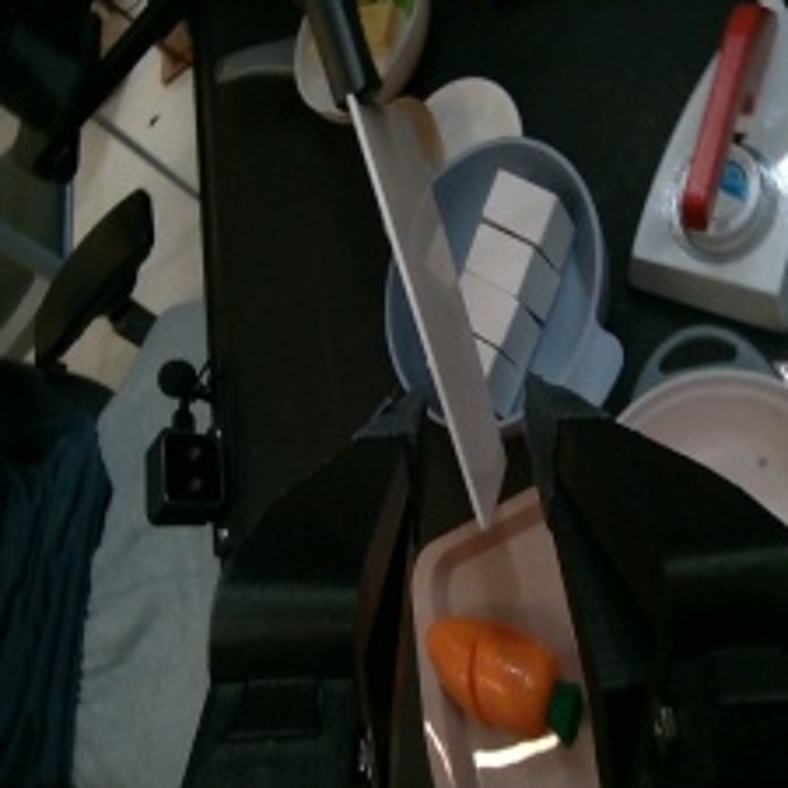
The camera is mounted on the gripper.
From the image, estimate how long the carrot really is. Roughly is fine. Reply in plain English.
Measured along its longest side, the carrot is about 76mm.
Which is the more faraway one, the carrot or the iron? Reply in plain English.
In terms of distance to the camera, between the carrot and the iron the larger belongs to the carrot.
